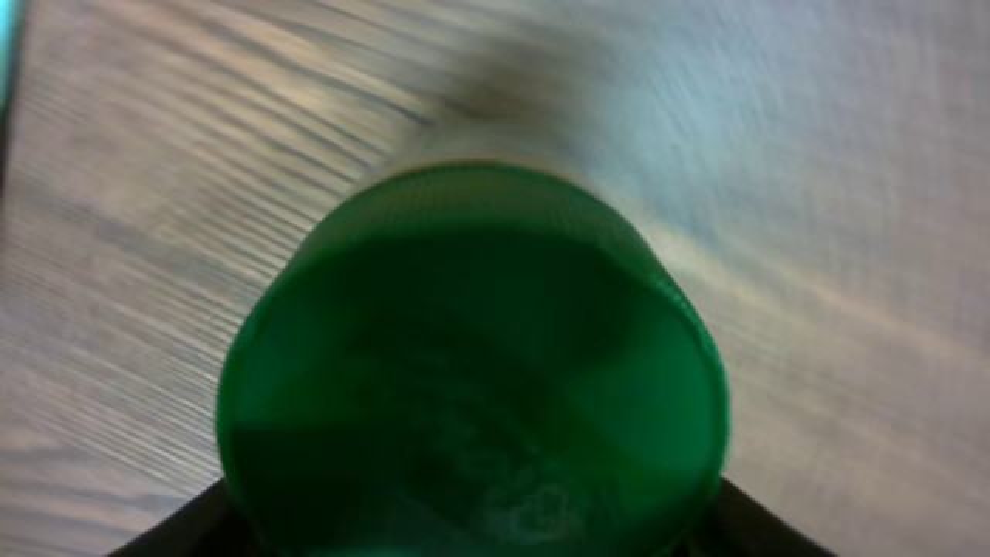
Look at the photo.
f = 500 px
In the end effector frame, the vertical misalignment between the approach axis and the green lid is 3 cm up.
